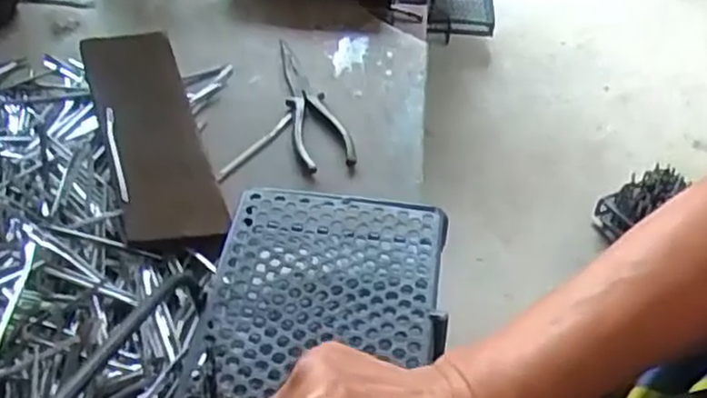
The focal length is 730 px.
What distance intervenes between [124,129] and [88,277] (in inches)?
5.81

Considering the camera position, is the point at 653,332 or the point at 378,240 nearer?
the point at 653,332

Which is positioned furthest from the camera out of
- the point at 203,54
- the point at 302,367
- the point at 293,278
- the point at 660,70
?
the point at 660,70

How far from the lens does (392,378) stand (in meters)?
0.331

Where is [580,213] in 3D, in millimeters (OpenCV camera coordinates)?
(407, 27, 1311)

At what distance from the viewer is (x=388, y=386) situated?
32.4cm

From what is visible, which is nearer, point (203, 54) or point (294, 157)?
point (294, 157)

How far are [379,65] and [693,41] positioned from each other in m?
1.198

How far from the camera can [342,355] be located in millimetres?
331

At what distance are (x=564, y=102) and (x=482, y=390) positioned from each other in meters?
1.258

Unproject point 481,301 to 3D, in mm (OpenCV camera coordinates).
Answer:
(201, 161, 1147)

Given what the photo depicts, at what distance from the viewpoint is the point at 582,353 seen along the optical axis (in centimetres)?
33.2

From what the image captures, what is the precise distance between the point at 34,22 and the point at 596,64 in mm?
1162

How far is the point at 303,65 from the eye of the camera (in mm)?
734

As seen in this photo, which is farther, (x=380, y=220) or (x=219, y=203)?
(x=219, y=203)

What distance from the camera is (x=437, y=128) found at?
4.626 ft

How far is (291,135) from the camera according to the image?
2.198 ft

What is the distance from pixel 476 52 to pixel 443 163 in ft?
1.060

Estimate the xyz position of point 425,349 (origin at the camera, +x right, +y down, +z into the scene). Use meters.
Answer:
(0.044, 0.091, 0.441)

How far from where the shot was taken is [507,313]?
113.9 centimetres

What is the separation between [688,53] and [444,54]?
0.548m

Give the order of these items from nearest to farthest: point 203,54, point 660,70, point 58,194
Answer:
point 58,194, point 203,54, point 660,70

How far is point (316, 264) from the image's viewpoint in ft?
1.586
